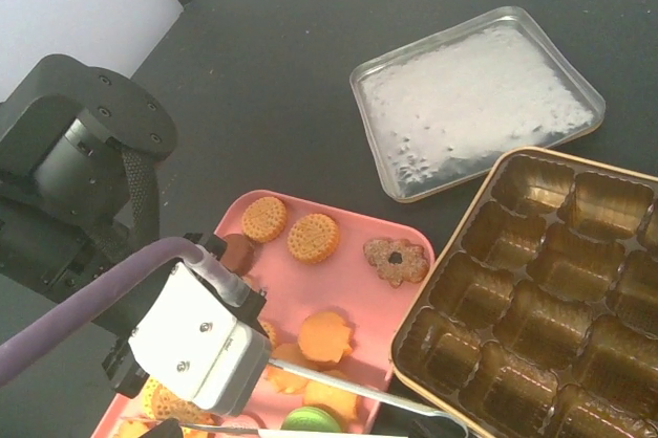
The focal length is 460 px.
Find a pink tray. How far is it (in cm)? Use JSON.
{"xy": [337, 285], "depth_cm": 37.9}
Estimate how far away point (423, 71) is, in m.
0.468
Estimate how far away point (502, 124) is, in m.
0.391
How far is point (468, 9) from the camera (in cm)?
49.7
